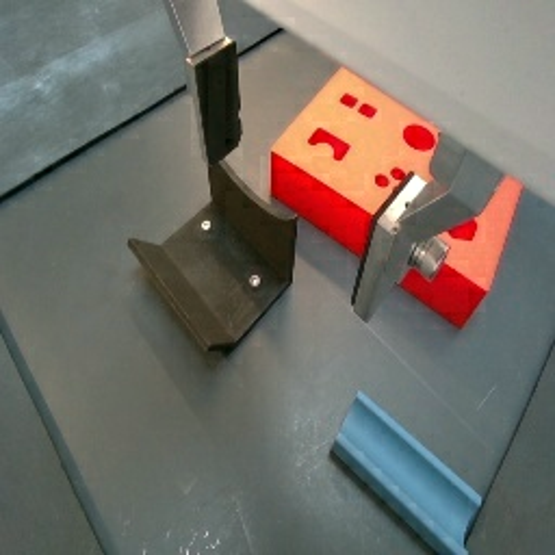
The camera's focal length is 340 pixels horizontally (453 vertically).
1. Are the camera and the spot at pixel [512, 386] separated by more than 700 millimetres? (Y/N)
N
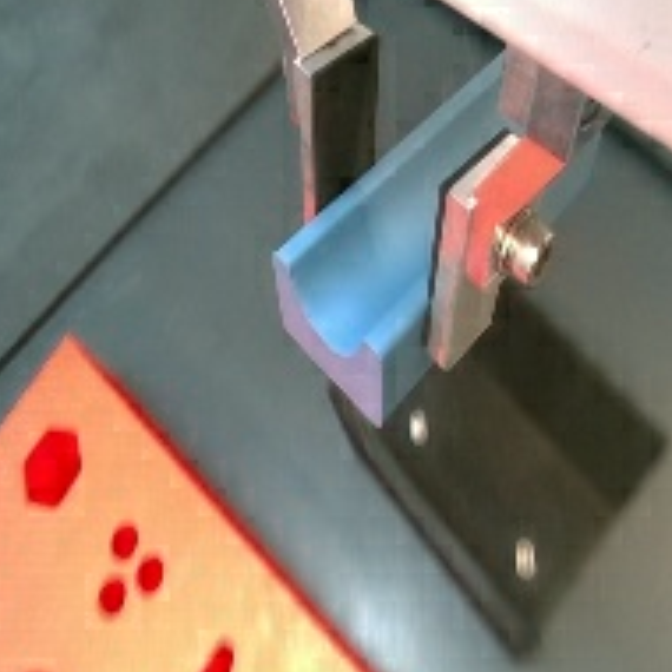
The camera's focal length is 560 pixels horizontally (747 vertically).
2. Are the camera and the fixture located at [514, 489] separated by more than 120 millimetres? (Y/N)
Y
